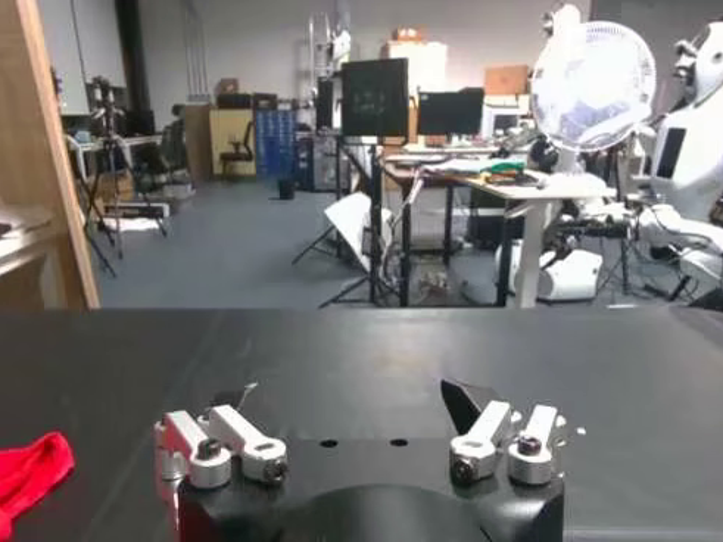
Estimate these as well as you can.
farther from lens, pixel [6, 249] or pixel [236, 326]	pixel [6, 249]
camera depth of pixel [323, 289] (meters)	3.01
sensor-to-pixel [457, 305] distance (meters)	2.70
